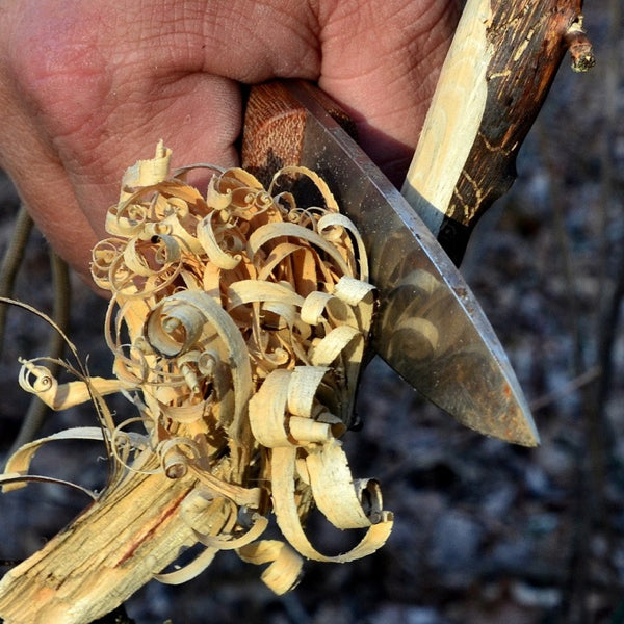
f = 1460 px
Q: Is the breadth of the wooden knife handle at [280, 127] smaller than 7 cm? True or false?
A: True
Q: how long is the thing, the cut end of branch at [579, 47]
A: 1.1 cm
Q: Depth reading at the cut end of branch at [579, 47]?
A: 32.7 cm
